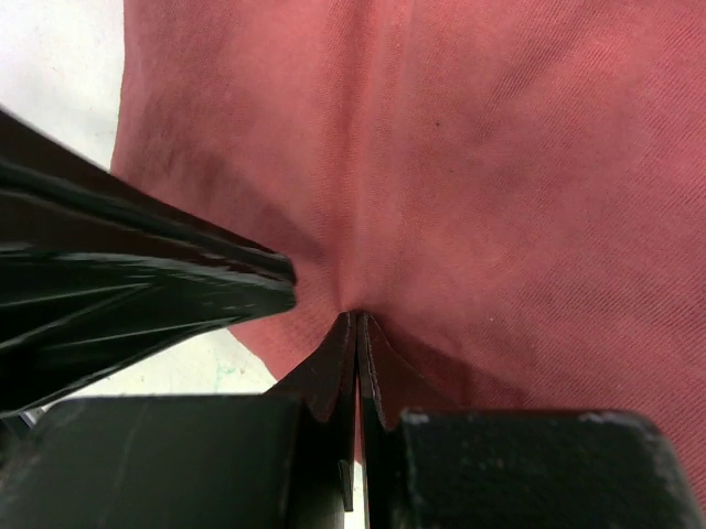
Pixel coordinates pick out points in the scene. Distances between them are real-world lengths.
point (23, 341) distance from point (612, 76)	6in
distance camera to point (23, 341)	4in
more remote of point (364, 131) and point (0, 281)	point (364, 131)
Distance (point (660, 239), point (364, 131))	3in
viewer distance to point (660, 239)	4in
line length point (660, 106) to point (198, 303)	4in
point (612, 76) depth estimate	4in
